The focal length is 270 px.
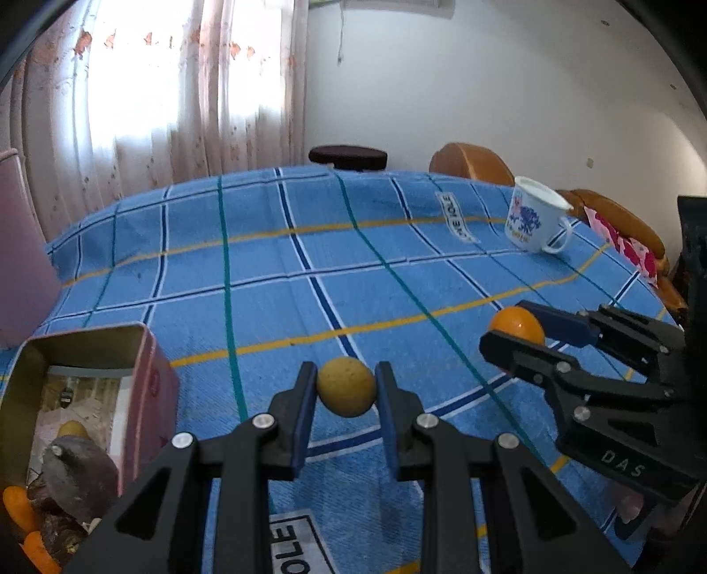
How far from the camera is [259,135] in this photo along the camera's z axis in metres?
1.570

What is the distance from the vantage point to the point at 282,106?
5.196ft

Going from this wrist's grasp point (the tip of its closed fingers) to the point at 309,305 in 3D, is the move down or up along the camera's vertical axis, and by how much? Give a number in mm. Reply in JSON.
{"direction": "up", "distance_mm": 32}

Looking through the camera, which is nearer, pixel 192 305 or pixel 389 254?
pixel 192 305

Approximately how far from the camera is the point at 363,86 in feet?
5.810

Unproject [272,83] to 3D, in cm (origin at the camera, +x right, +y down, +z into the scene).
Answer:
(-52.2, -156.3, 140.5)

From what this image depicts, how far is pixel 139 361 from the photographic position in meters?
0.106

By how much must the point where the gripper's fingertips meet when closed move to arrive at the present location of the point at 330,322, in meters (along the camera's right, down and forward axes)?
(-0.011, -0.019, 0.071)

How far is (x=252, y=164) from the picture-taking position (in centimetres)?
153.8

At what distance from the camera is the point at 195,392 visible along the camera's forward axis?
0.145 m

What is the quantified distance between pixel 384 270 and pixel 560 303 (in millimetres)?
216

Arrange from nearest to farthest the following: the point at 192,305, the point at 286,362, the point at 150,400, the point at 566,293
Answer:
the point at 150,400 → the point at 286,362 → the point at 192,305 → the point at 566,293

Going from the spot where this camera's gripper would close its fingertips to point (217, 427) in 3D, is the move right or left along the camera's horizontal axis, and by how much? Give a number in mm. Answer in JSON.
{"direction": "left", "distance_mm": 73}

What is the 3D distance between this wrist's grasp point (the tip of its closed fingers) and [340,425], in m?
0.036

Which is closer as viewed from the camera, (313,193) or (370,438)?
(370,438)

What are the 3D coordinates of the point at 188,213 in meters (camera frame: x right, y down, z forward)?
(-0.190, -0.107, 0.273)

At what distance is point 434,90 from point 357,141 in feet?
2.798

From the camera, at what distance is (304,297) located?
0.221m

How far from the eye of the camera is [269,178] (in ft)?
1.010

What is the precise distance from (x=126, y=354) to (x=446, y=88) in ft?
8.428

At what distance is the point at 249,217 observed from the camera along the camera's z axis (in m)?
0.292

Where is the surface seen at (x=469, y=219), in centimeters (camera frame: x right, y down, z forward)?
(18.9, -12.6, 36.7)

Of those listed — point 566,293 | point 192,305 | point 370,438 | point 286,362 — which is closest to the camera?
point 370,438

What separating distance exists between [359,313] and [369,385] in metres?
0.107

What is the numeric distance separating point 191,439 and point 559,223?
466 mm

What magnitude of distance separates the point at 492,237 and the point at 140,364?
0.434 meters
